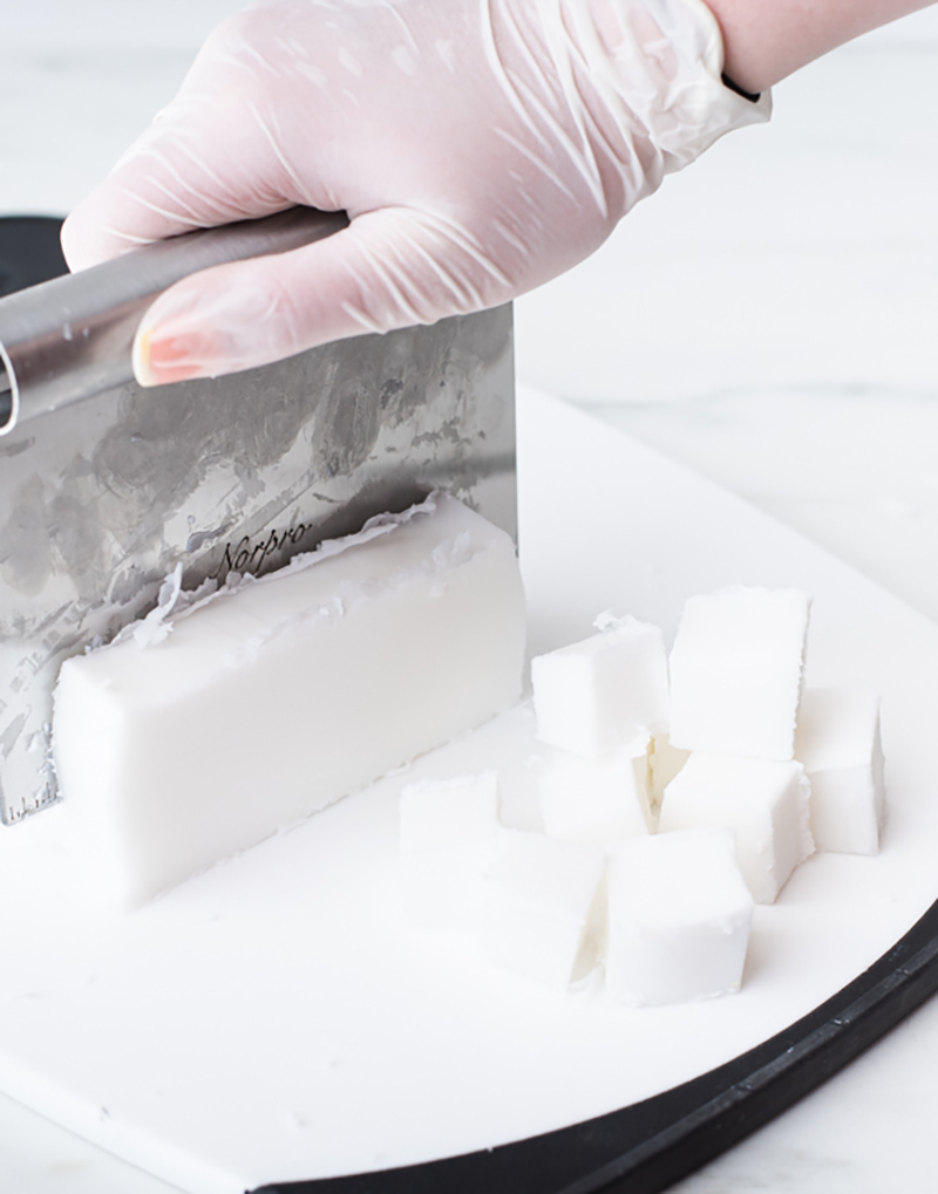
1. Say the depth of the point at [486, 469]. Give it in mm.
544 mm.
2. How far is the white soap block at pixel [287, 695] from me, looking through this camera? Give it in mm.
488 mm.
3. I need to know: is the point at [7, 894] over 1000 mm from the camera?
No.
4. Quick one: depth of the point at [310, 923]? Give it in mm.
474 mm.
